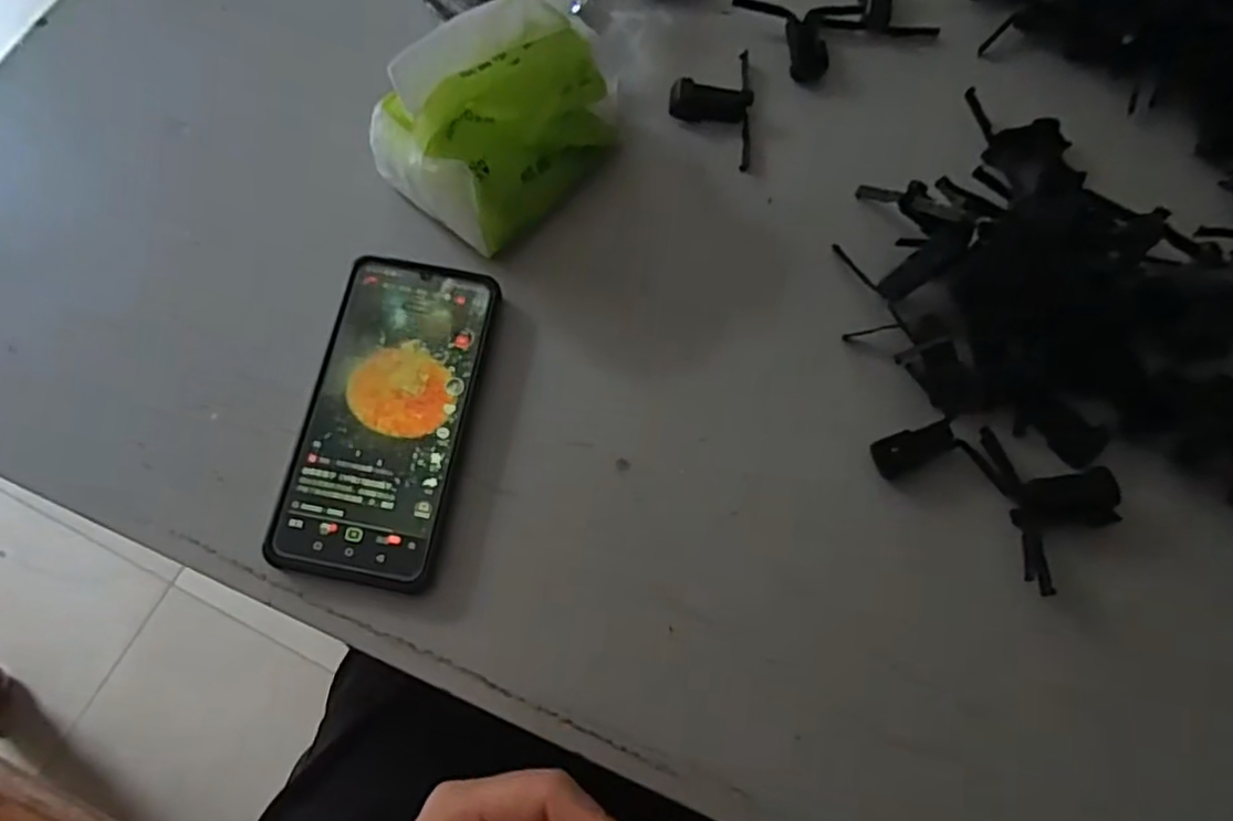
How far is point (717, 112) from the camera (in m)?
0.440
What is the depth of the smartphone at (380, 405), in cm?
38.1
